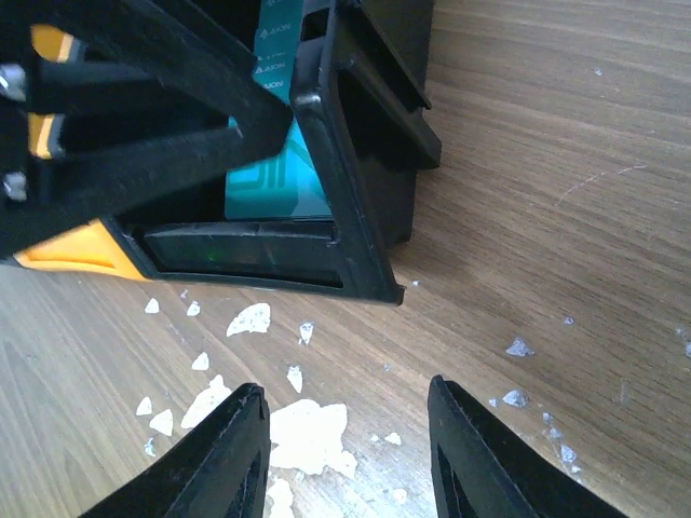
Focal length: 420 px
Please report the distance between the lens and the surface at x=91, y=234. A rough figure will do.
Around 189 millimeters.
How far into the scene is the surface at x=168, y=255, counting from the camera? A rough figure will do.
I'd estimate 167 millimeters.
How far away from the viewer does the surface at x=276, y=339 sit? A rough figure will do.
About 181 millimeters from the camera.
The surface at x=341, y=422: less than 400 millimeters from camera?
Yes.
Identify the one closer to the camera: the surface at x=650, y=41 or the surface at x=168, y=421.
The surface at x=650, y=41 is nearer the lens.
How far does the camera sit from the surface at x=165, y=231? A rough figure will do.
161 millimeters, roughly.
